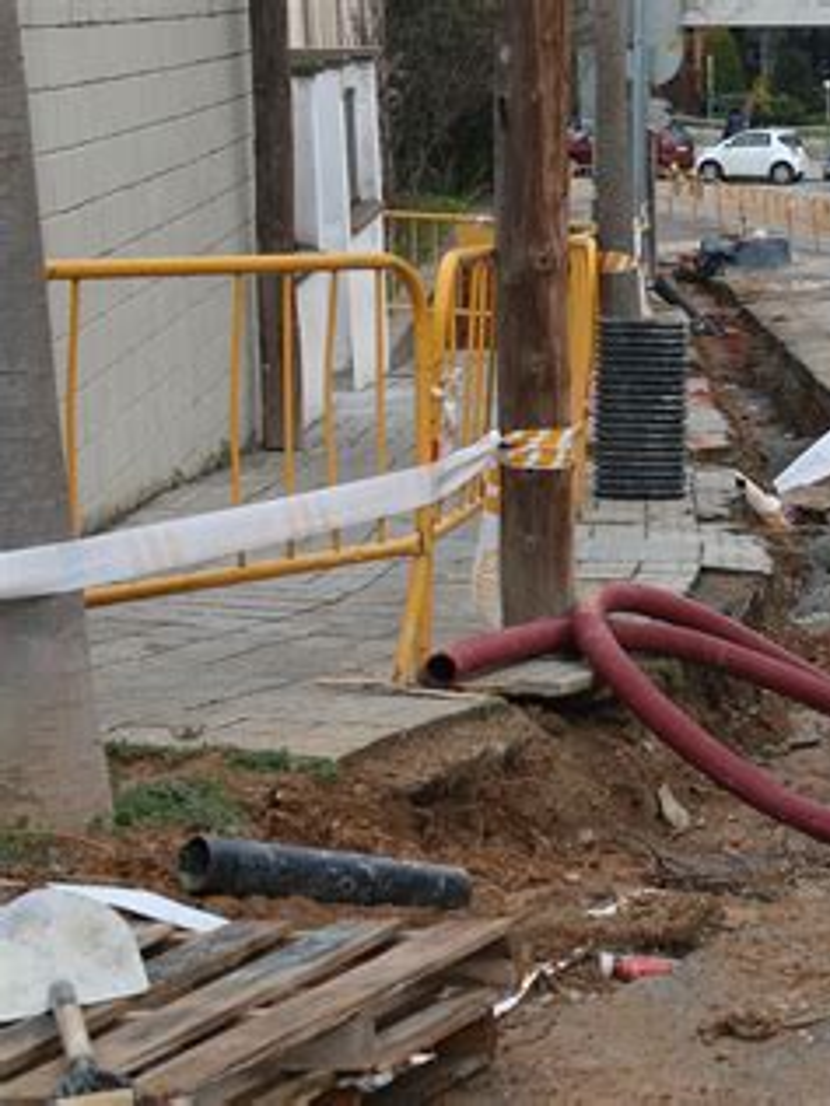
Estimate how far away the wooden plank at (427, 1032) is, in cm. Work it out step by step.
Opposite edges: (375, 1056), (493, 997)
True size ≈ 25.1 cm
Size in the image = √((493 - 375)² + (1056 - 997)²) = 132 px
Focal length ≈ 2900 px
Distance from the camera = focal length · true size / size in the image = 2900 · 25.1 / 132 = 551.4 cm
